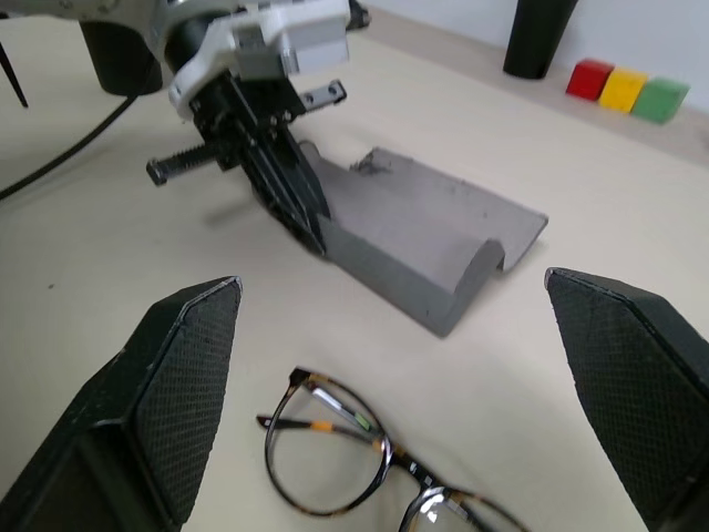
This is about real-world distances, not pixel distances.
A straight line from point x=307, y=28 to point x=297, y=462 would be 182 mm long.
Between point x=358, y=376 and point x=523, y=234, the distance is 144 mm.
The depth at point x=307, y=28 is 188 mm.
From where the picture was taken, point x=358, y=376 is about 203 mm away.
